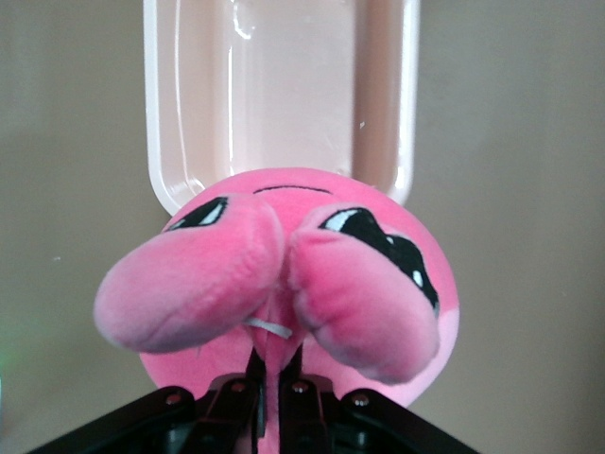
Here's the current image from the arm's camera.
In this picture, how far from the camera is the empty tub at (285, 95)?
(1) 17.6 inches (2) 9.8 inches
(1)
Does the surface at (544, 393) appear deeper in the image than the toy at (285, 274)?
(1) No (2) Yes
(2)
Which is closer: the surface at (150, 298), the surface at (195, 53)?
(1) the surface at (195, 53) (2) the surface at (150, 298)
(2)
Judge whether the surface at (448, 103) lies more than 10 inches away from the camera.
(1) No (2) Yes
(2)
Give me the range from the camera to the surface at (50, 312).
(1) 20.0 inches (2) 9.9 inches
(1)
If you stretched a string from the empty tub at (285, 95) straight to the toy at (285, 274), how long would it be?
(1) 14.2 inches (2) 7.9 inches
(1)
